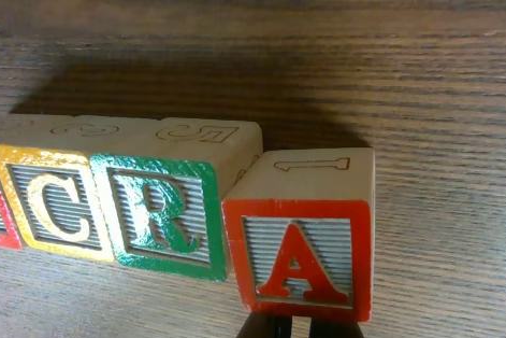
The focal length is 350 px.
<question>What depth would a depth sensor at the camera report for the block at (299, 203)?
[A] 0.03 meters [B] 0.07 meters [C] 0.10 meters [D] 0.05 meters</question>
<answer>[B] 0.07 meters</answer>
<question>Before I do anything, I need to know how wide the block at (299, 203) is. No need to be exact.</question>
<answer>0.03 meters</answer>
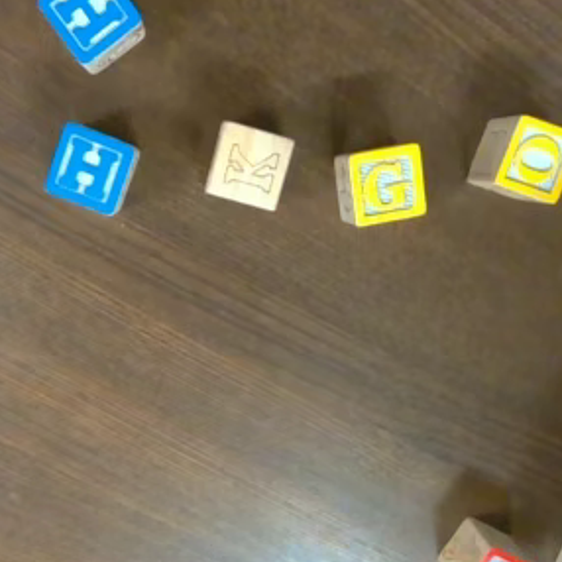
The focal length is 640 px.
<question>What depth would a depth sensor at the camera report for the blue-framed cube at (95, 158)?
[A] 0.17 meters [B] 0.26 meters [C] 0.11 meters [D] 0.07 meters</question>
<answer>[B] 0.26 meters</answer>
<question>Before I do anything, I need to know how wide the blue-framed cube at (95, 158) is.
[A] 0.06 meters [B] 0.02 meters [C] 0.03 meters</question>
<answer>[C] 0.03 meters</answer>
